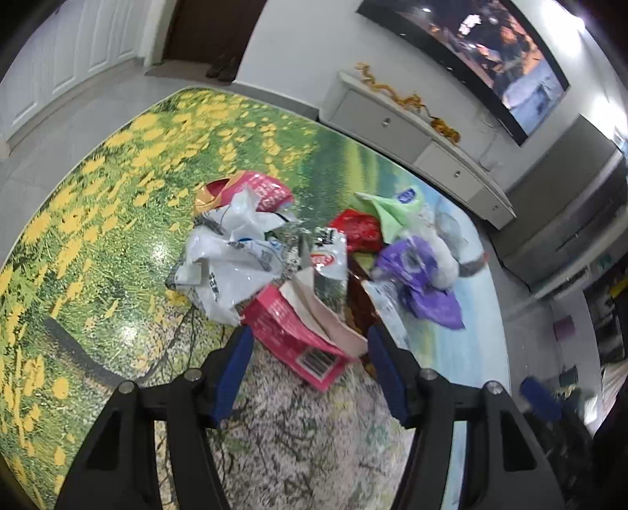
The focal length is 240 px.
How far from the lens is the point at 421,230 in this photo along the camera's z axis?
0.198m

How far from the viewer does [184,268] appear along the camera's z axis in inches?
4.53

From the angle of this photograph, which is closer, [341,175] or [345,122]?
[341,175]

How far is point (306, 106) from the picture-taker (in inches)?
52.63

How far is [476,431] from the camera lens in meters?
0.050

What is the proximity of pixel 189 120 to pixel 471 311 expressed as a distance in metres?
0.424

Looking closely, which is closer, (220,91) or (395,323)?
(395,323)

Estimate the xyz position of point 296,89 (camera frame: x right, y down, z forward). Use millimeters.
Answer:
(-88, -1118, 1247)

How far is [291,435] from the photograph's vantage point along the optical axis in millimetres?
117

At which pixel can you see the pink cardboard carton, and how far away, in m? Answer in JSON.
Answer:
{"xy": [291, 329], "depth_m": 0.123}

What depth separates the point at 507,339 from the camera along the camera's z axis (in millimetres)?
1143

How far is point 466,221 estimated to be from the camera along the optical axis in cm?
39.5

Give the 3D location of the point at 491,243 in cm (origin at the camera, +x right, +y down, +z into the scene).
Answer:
(168.7, -19.1, 177.8)

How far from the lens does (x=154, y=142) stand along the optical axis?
0.188 metres

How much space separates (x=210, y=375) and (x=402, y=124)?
56.99 inches

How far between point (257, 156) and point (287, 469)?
27.2cm

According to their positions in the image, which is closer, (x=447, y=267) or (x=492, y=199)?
(x=447, y=267)

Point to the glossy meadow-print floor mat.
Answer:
(97, 235)

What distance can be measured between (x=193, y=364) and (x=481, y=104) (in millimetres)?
1980
